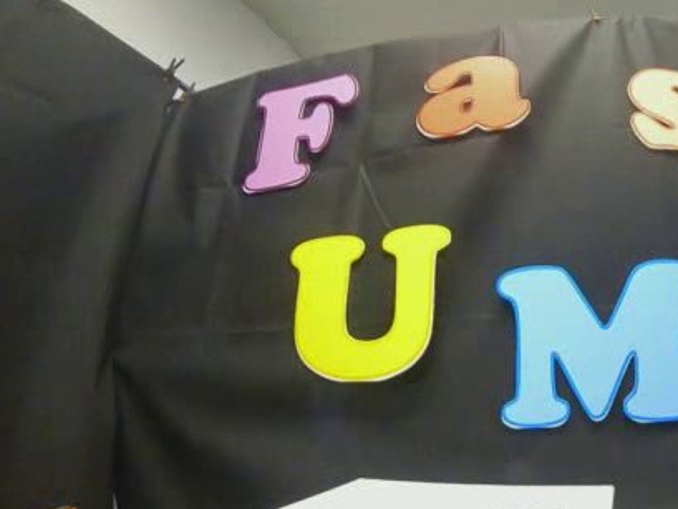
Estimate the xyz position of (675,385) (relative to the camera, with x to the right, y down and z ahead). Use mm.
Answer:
(515, 220, 676)

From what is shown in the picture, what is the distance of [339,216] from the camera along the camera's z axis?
1067 millimetres

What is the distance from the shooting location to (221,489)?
96.1 cm

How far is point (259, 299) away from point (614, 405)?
70.3 cm

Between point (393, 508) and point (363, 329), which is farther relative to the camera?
point (363, 329)

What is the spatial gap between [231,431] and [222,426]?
0.076 ft

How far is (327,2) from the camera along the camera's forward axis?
8.187 ft

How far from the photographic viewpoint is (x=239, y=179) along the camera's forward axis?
4.010 ft

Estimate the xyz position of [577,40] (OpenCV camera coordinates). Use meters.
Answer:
(0.469, -0.561, 1.010)

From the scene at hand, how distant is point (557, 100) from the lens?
3.158ft

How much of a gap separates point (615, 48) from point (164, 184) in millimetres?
1082

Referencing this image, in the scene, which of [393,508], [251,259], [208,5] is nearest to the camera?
[393,508]

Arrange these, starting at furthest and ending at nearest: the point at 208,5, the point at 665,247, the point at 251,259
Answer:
the point at 208,5 → the point at 251,259 → the point at 665,247

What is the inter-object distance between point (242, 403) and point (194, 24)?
195.8 centimetres

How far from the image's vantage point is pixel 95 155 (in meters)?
1.238

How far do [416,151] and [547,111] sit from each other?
0.894 feet

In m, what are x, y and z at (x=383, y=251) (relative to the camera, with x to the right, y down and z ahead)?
(0.082, -0.007, 0.987)

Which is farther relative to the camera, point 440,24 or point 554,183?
point 440,24

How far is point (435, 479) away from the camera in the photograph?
0.795m

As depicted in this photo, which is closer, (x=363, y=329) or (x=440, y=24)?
(x=363, y=329)

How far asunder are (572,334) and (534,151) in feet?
1.316

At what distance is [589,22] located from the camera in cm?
102.4

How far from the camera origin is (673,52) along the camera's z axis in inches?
35.57
